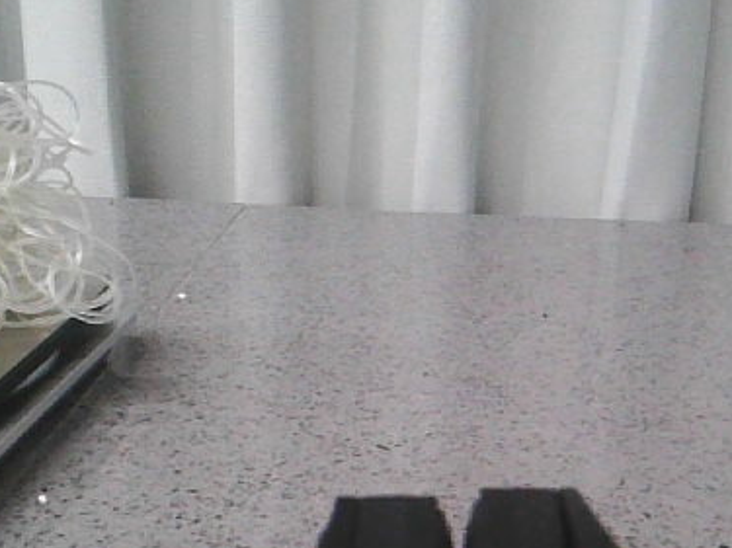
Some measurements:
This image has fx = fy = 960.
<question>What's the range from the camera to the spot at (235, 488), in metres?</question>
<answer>0.335 metres</answer>
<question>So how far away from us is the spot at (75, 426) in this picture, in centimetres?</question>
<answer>37.8 centimetres</answer>
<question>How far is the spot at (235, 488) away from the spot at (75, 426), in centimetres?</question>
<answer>8.0 centimetres</answer>
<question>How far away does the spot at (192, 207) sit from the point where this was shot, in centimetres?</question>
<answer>69.6 centimetres</answer>
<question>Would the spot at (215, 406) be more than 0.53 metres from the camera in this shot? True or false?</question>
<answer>False</answer>
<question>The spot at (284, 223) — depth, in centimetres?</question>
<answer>66.4 centimetres</answer>
